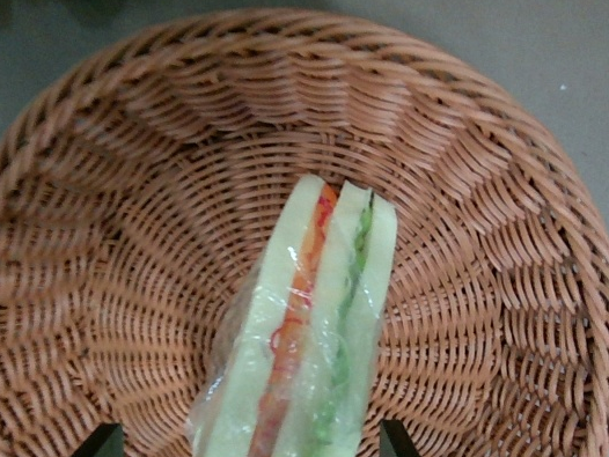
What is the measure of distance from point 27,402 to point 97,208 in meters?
0.095

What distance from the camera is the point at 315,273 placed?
0.182 metres

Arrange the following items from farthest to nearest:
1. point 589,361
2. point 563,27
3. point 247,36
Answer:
point 563,27 → point 589,361 → point 247,36

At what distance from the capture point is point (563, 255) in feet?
0.625

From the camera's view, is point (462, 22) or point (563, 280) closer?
point (563, 280)

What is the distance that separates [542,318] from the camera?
0.670 ft

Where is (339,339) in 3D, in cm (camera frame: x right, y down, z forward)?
(1.4, 4.4, 17.7)

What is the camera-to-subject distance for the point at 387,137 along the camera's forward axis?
20.3 cm

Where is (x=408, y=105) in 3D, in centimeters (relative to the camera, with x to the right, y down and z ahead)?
(4.2, -5.0, 18.5)

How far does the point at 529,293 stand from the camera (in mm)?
206

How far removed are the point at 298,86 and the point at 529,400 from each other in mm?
182

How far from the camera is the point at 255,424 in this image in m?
0.159

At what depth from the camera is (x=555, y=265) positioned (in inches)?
7.63

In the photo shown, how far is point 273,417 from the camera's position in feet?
0.530

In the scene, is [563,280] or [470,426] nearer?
[563,280]

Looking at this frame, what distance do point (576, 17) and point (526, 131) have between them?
0.083 meters

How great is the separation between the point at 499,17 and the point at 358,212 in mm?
118

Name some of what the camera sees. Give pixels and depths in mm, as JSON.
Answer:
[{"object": "basket", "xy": [498, 270], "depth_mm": 214}]
